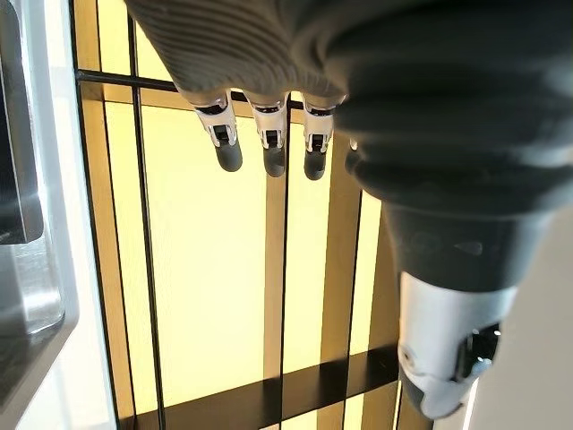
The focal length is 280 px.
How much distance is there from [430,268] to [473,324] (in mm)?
17

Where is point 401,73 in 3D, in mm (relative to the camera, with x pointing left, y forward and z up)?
(-20, 52, 30)

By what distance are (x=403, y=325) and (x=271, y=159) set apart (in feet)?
0.454

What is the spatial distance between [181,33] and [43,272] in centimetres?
24.1

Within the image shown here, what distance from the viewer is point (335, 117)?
0.069 m

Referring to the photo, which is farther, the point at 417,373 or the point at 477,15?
the point at 417,373

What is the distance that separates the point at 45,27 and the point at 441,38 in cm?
26.8

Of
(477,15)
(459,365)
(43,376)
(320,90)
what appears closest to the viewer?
(477,15)

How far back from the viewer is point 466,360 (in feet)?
0.219

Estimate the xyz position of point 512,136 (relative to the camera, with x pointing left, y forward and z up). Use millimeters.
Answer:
(-36, 46, 16)

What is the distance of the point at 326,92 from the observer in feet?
0.335

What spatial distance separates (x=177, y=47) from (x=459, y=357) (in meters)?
0.105

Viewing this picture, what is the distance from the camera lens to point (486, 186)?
0.049 m

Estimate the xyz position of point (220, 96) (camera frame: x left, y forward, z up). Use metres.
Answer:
(0.026, 0.103, 0.049)

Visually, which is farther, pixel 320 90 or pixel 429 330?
pixel 320 90

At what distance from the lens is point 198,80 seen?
8.6 cm

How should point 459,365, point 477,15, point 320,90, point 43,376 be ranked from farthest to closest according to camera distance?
point 43,376
point 320,90
point 459,365
point 477,15

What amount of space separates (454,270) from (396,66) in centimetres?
4.1

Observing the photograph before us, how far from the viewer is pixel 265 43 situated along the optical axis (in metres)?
0.069

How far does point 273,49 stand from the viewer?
7.1 centimetres

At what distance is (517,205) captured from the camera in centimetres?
5.1

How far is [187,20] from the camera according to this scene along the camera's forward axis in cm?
6.7
